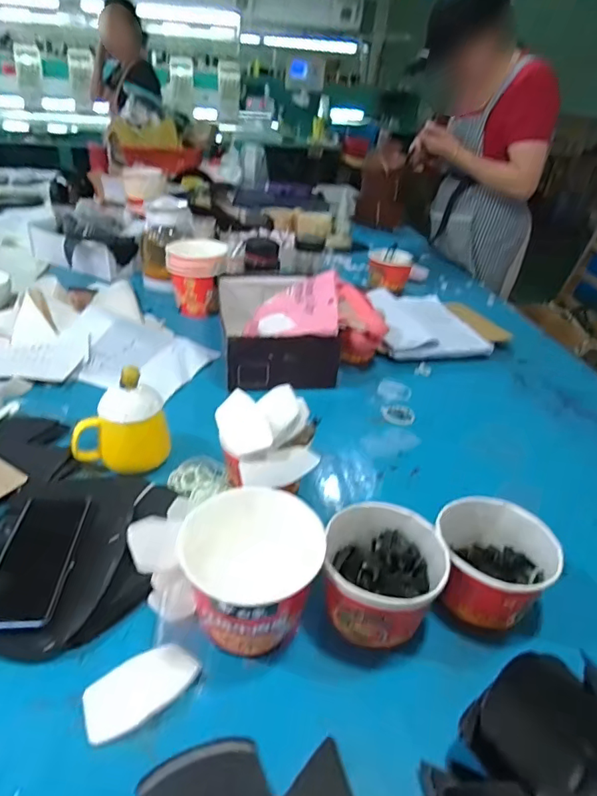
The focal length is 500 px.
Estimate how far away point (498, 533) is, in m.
0.489
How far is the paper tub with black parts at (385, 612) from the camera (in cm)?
51.4
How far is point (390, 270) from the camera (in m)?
1.315
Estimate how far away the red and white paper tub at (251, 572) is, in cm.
50.1
